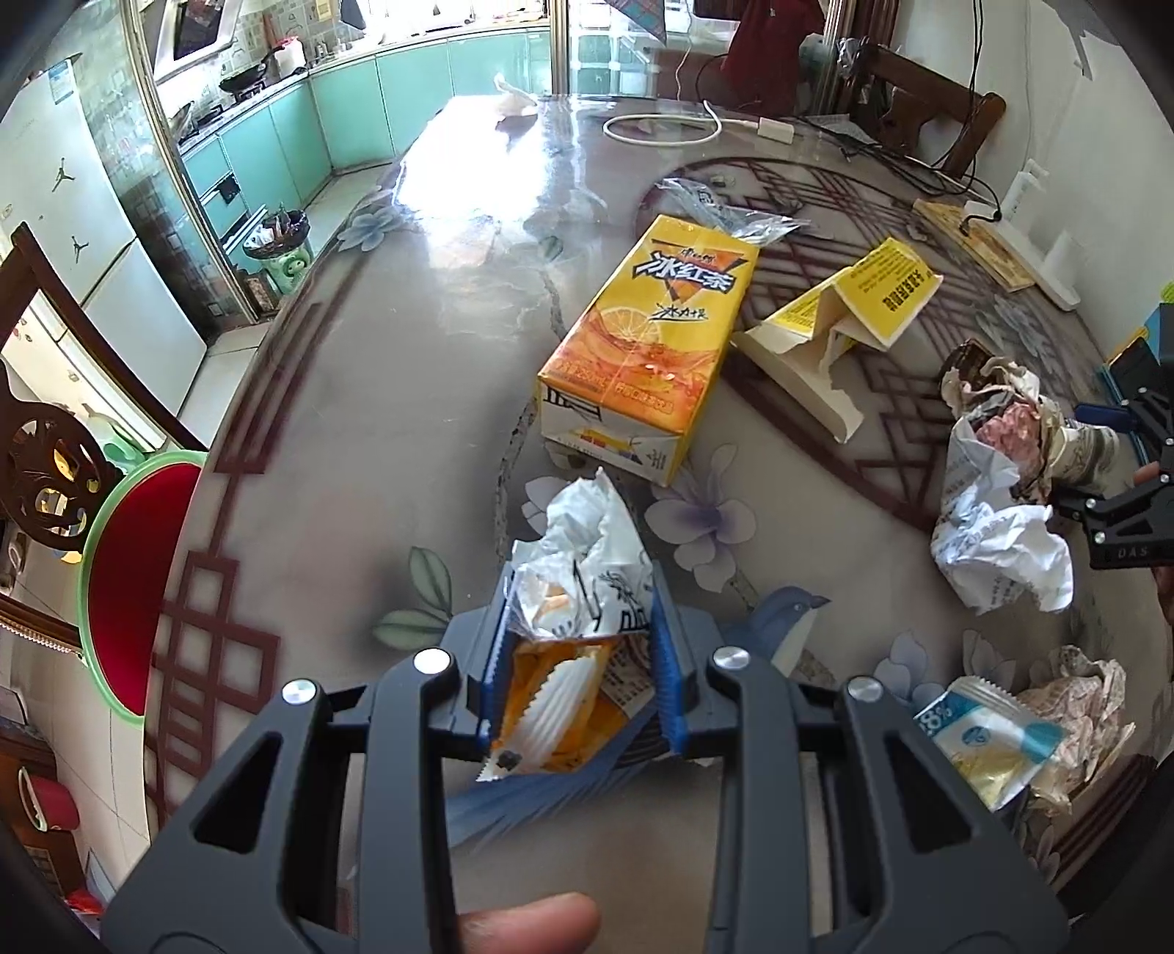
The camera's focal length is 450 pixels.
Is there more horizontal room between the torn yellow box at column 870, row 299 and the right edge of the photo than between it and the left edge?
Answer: no
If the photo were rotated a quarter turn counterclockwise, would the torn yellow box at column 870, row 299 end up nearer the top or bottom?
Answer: top
